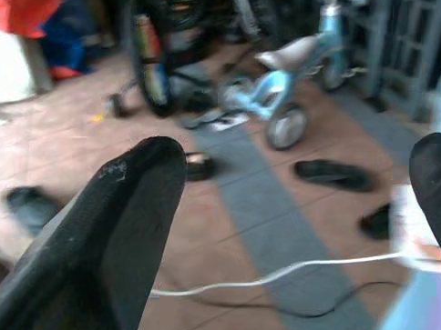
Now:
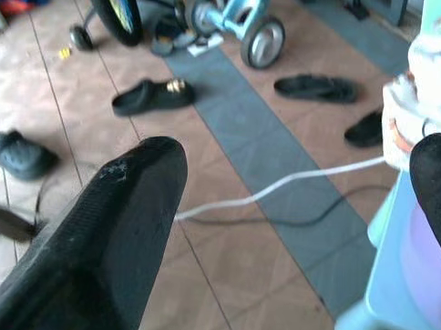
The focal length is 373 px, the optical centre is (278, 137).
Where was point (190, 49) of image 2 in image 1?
[216, 125]
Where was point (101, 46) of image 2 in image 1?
[133, 115]
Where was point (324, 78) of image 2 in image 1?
[341, 165]
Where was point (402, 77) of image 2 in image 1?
hidden
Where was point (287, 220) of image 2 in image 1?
[293, 309]
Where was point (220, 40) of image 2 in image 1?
[244, 120]
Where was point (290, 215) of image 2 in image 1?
[296, 304]
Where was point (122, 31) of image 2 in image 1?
[155, 103]
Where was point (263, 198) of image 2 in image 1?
[270, 283]
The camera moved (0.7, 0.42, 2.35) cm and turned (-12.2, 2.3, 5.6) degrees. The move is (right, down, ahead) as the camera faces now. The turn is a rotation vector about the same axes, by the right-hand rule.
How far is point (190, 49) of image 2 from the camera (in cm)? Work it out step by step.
In image 1: (216, 125)
Lens distortion: small
Without the rotation = (216, 125) rotated by (12.2, -2.3, -5.6) degrees = (194, 51)
Parallax in x = 194 - 190 = 4 px, too small to triangulate
Depth by eye ≈ 129.2 cm
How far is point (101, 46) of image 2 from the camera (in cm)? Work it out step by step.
In image 1: (133, 115)
Lens distortion: small
Without the rotation = (133, 115) rotated by (12.2, -2.3, -5.6) degrees = (105, 48)
Parallax in x = 105 - 101 = 4 px, too small to triangulate
Depth by eye ≈ 135.0 cm
